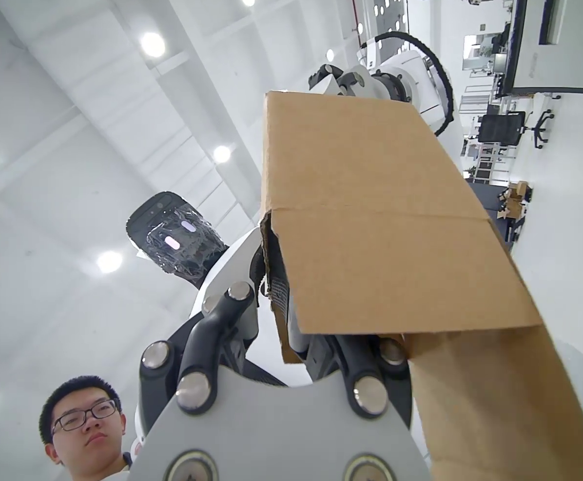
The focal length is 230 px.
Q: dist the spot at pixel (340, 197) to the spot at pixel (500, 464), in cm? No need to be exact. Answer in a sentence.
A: Between the spot at pixel (340, 197) and the spot at pixel (500, 464), the distance is 10 centimetres.
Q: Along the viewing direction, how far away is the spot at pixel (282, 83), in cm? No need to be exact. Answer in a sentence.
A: Relative to the camera, the spot at pixel (282, 83) sits at a depth of 449 centimetres.
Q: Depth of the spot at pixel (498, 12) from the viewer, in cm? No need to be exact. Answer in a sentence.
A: The spot at pixel (498, 12) lies at roughly 361 centimetres from the camera.
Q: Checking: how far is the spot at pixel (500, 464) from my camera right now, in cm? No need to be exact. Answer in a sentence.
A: The spot at pixel (500, 464) sits 7 centimetres from the camera.
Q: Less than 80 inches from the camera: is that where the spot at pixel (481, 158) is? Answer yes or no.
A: no
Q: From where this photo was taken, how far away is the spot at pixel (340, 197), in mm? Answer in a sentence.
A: The distance from the camera to the spot at pixel (340, 197) is 86 millimetres.
